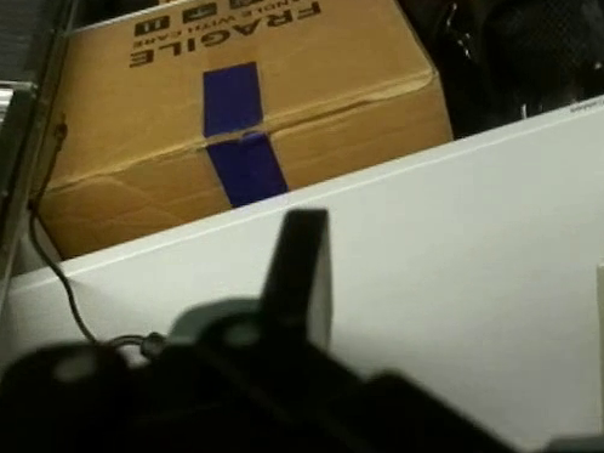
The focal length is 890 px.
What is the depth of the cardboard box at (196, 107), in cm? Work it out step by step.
True size ≈ 30.6 cm
Edges: (60, 149), (416, 40)
Apparent size = sqrt((416 - 60)^2 + (149 - 40)^2) = 372 px
Depth = focal length * true size / apparent size = 890 * 30.6 / 372 = 73.2 cm
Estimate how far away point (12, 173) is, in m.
0.649
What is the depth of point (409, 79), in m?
0.699
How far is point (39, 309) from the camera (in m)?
0.594
